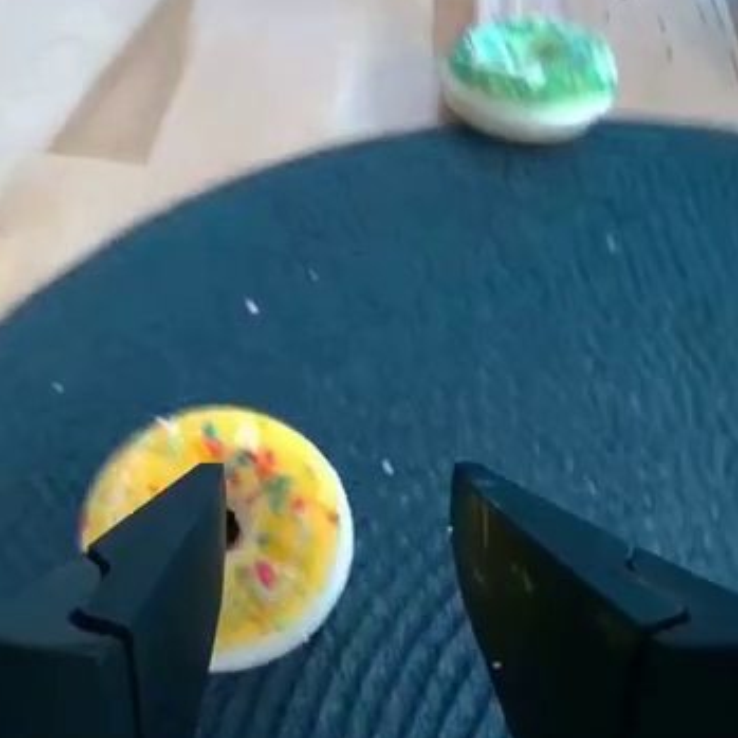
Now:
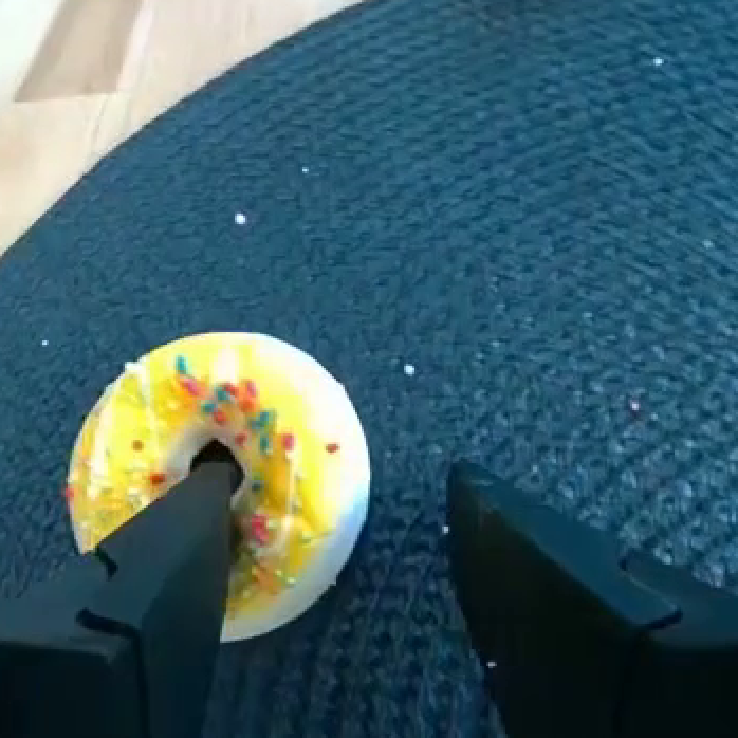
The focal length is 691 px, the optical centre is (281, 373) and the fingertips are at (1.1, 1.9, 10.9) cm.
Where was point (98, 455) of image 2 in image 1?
[119, 490]
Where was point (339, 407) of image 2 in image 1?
[335, 487]
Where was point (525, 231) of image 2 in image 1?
[495, 365]
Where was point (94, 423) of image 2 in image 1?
[119, 464]
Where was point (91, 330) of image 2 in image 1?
[104, 384]
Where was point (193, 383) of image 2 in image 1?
[217, 445]
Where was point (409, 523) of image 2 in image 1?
[376, 600]
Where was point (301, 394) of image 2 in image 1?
[313, 470]
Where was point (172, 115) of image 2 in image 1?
[197, 200]
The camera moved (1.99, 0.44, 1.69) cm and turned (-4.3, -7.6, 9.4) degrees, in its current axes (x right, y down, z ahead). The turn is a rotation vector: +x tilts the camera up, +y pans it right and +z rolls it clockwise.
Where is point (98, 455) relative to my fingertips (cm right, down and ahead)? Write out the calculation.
In image 1: (119, 490)
Lens distortion: small
Without the rotation = (119, 490) rotated by (4.3, 7.6, -9.4) degrees = (230, 452)
Parallax in x = 230 − 98 = 132 px
Pixels from centre = 230 − 281 = -51 px
Depth = (focal length × move right − pixels from centre × move ahead) / parallax = (691 × 1.99 − (-51) × 1.69) / 132 = (1375.09 − (-86.19)) / 132 = 1461.28 / 132 = 11.1 cm
Right of the camera = (x − centre x) × depth / focal length = (98 − 281) × 11.1 / 691 = -2.9 cm
Down from the camera = (y − centre y) × depth / focal length = (455 − 373) × 11.1 / 691 = 1.3 cm
Offset = (right, down, depth) − fingertips = (-2.9, 1.3, 11.1) − (1.1, 1.9, 10.9) = (-4.0, -0.6, 0.2) cm
Between the fingers? maybe
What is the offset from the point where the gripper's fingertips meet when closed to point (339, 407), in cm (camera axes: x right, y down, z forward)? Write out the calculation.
In image 1: (335, 487)
Lens distortion: small
Without the rotation = (335, 487) rotated by (4.3, 7.6, -9.4) degrees = (441, 418)
Parallax in x = 441 − 339 = 102 px
Pixels from centre = 441 − 281 = 160 px
Depth = (focal length × move right − pixels from centre × move ahead) / parallax = (691 × 1.99 − 160 × 1.69) / 102 = (1375.09 − 270.4) / 102 = 1104.69 / 102 = 10.8 cm
Right of the camera = (x − centre x) × depth / focal length = (339 − 281) × 10.8 / 691 = 0.9 cm
Down from the camera = (y − centre y) × depth / focal length = (407 − 373) × 10.8 / 691 = 0.5 cm
Offset = (right, down, depth) − fingertips = (0.9, 0.5, 10.8) − (1.1, 1.9, 10.9) = (-0.2, -1.4, -0.1) cm
Between the fingers? maybe
